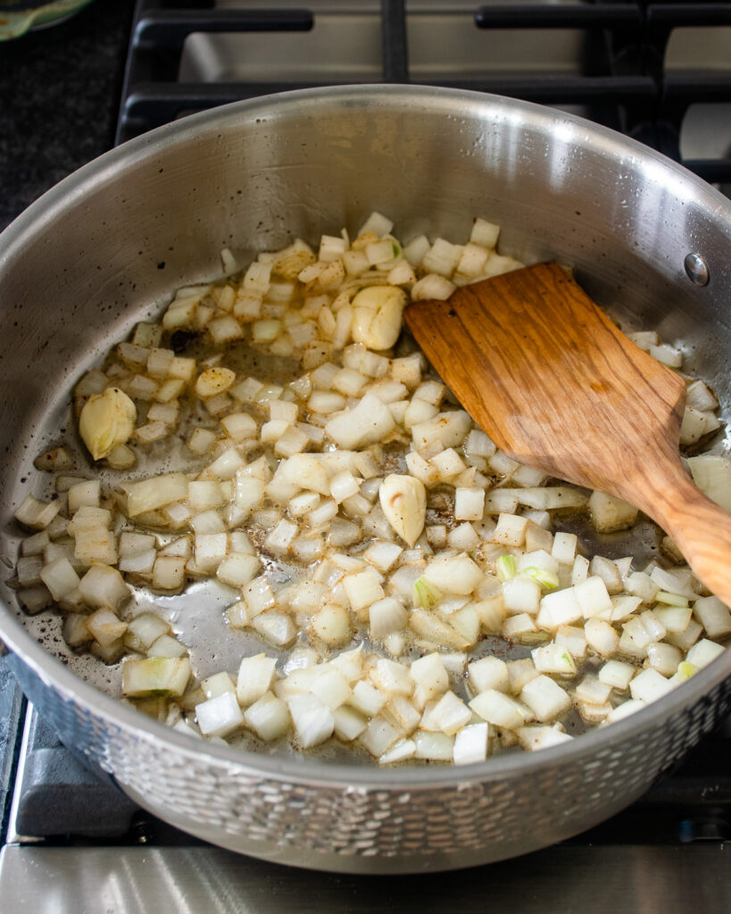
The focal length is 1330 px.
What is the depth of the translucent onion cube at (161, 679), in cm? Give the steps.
Endpoints: (122, 677), (190, 676)
Real span: about 2.3 cm
Span in the image = sqrt((190 - 122)^2 + (677 - 676)^2) = 68 px
Depth = focal length * real span / span in the image = 1330 * 2.3 / 68 = 45.0 cm
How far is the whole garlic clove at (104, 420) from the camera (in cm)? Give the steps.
Endpoints: (82, 439), (133, 401)
Real span: about 2.4 cm
Span in the image = sqrt((133 - 82)^2 + (439 - 401)^2) = 64 px
Depth = focal length * real span / span in the image = 1330 * 2.4 / 64 = 49.9 cm
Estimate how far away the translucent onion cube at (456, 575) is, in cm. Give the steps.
Endpoints: (422, 576), (482, 576)
Real span: about 2.1 cm
Span in the image = 482 - 422 = 60 px
Depth = focal length * real span / span in the image = 1330 * 2.1 / 60 = 46.5 cm
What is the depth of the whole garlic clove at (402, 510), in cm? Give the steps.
Endpoints: (409, 475), (409, 546)
Real span: about 2.6 cm
Span in the image = 546 - 475 = 71 px
Depth = focal length * real span / span in the image = 1330 * 2.6 / 71 = 48.7 cm
